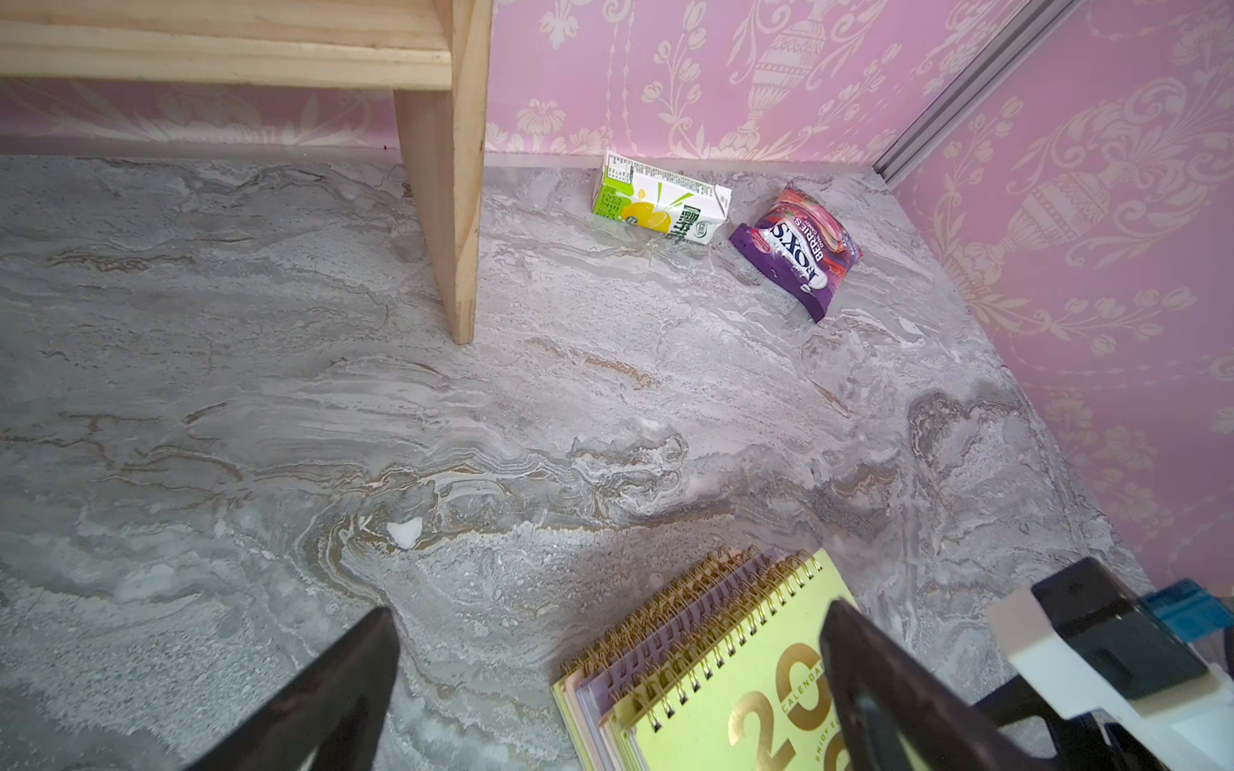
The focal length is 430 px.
What does the purple snack packet near 797,250 measure across? Give it in cm. Round it. Tell me briefly.

Something like 11 centimetres.

Of the purple snack packet near 797,250 and the calendars near 717,707, which sits deeper in the scene? Tell me briefly.

Looks like the purple snack packet.

How long is the green-white carton near 657,207, as best you can tell? Give it in cm. Round it. Tell me briefly.

13 centimetres.

